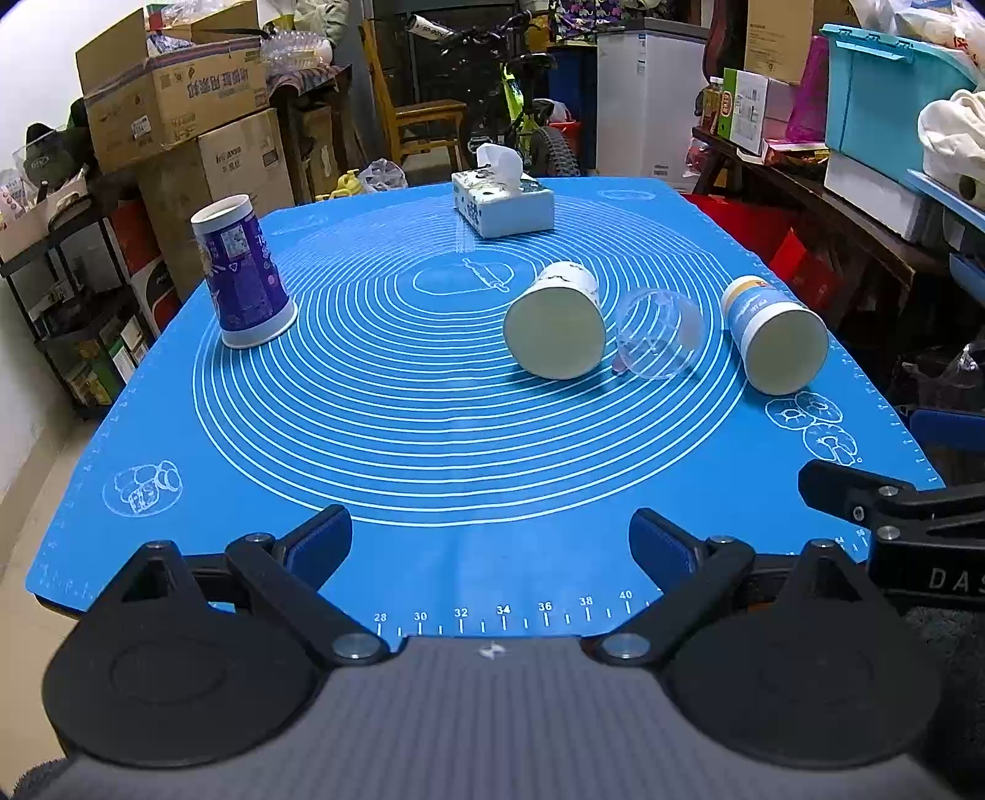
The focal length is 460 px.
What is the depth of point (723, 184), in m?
1.217
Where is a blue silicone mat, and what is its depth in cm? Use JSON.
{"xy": [401, 400], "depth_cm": 30.9}
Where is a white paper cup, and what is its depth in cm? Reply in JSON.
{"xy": [558, 330], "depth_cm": 29.4}
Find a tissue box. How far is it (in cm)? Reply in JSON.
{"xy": [502, 204], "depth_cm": 47.5}
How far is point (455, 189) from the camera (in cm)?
55.5
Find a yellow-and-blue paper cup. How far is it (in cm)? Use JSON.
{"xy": [773, 336], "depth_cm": 26.5}
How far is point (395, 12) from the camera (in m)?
2.017
